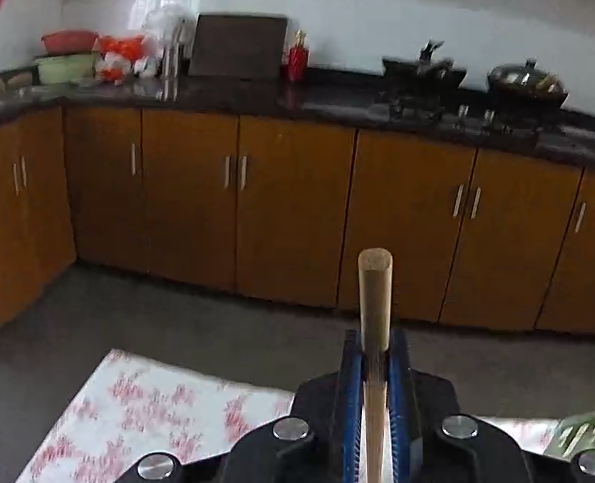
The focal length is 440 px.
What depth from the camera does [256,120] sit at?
135.5 centimetres

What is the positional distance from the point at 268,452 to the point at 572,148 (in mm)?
1519

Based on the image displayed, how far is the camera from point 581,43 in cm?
147.0

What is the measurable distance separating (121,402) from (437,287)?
1257mm

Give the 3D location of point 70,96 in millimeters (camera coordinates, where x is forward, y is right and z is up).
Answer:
(1485, -907, 543)

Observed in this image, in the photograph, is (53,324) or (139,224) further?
(139,224)

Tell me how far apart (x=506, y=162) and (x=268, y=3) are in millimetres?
1217

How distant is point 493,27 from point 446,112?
57.0 cm

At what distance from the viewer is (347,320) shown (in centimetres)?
163.4

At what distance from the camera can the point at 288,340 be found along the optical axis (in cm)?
151.6

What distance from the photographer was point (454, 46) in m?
1.620

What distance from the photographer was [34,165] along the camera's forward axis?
4.616ft

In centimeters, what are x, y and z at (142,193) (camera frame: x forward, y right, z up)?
(156.3, -58.3, 17.3)

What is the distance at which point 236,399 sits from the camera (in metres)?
0.438

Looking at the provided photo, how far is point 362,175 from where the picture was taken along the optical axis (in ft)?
4.463

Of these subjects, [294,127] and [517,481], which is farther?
[294,127]

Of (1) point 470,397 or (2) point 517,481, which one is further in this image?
(1) point 470,397

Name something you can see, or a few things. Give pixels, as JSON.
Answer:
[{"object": "single chopstick", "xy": [374, 311]}]
